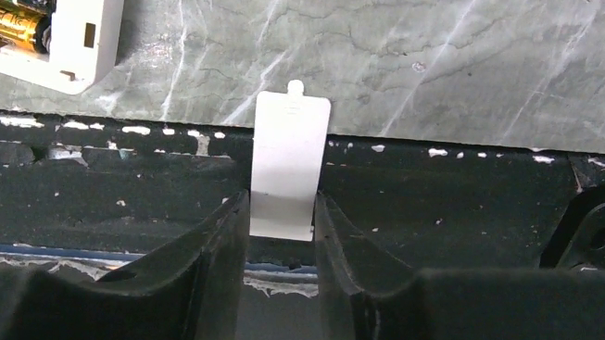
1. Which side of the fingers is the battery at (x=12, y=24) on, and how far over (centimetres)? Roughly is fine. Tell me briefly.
The arm's lateral step to align the jaws with the battery at (x=12, y=24) is 7cm left.
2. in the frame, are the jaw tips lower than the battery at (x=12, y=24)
Yes.
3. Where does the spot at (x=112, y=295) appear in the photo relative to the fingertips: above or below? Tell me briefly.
In the photo, the spot at (x=112, y=295) is below the fingertips.
